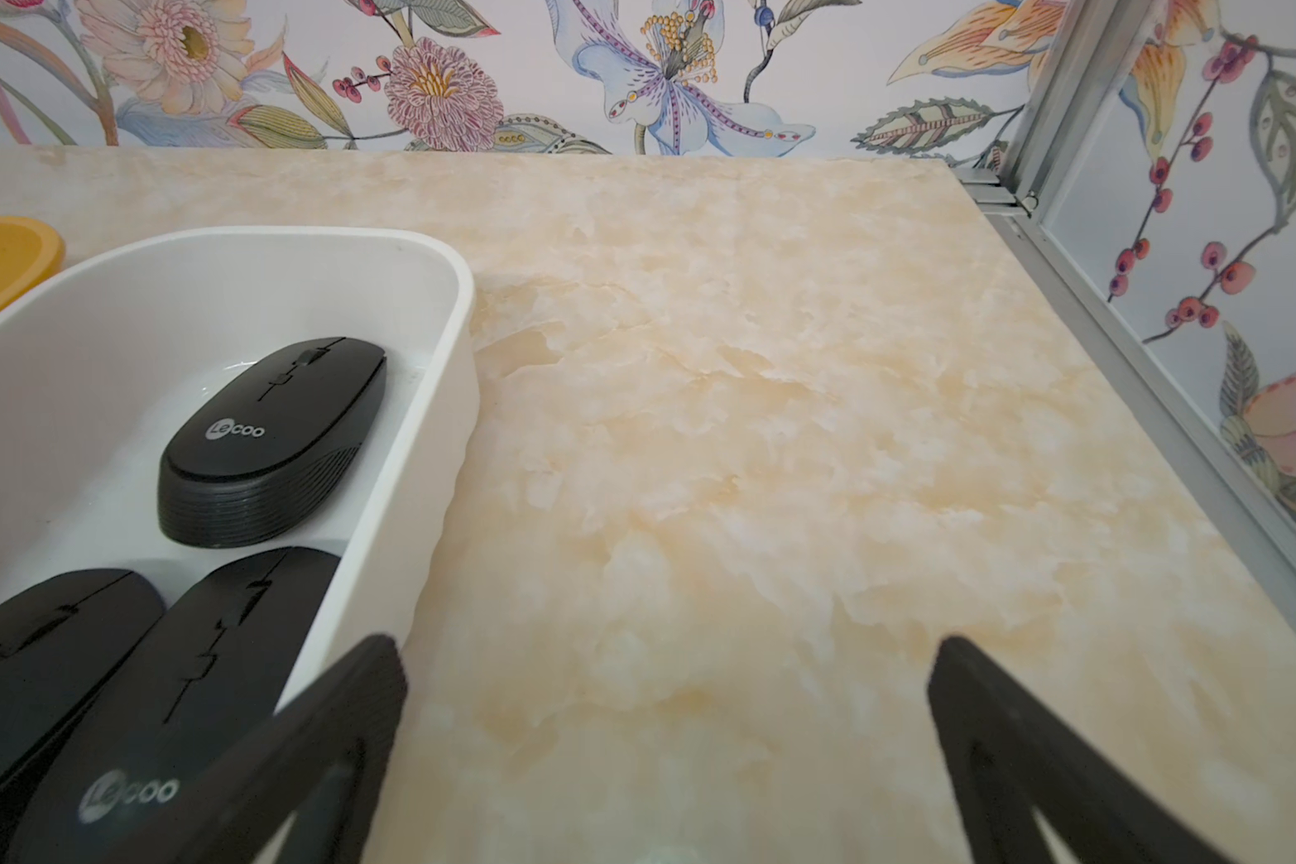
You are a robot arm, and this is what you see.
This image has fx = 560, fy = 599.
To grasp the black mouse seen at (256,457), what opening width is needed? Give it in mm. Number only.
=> 58
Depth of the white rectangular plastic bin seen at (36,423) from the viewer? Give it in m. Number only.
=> 0.206
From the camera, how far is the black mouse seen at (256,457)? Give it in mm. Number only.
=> 196
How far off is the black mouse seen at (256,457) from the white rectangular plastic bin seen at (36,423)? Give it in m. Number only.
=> 0.090
